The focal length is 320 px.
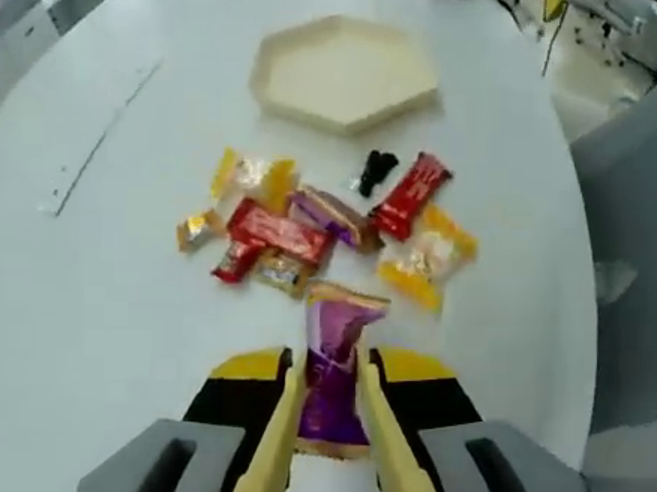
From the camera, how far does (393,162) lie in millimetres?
274

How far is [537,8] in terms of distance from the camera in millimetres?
1928

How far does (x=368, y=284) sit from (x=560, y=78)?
224.9 centimetres

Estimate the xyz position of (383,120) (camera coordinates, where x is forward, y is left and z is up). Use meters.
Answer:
(0.300, -0.056, 0.126)

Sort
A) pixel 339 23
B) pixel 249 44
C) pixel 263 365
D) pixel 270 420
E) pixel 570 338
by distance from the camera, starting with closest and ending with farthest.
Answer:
pixel 270 420, pixel 263 365, pixel 570 338, pixel 339 23, pixel 249 44

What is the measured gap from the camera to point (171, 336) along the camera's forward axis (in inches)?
8.76

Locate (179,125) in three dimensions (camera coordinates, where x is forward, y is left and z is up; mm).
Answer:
(314, 171, 133)

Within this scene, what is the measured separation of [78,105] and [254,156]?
0.368 m

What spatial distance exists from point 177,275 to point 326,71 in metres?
0.275

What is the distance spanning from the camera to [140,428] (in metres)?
0.191

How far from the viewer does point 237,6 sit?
442 millimetres

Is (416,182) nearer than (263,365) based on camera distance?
No

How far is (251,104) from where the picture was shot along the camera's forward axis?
0.319 m

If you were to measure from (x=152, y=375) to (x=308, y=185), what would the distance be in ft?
0.682

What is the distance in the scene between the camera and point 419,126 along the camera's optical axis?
29.7cm

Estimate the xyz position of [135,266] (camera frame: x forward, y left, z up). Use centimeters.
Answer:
(24.7, 17.2, -2.2)

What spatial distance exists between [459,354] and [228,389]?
0.184 meters

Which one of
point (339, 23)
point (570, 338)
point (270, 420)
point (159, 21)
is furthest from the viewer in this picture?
point (159, 21)

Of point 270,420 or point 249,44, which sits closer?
point 270,420

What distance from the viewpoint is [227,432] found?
6.1cm

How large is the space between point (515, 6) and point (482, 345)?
9.905 ft

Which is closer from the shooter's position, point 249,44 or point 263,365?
point 263,365

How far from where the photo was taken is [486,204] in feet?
0.845
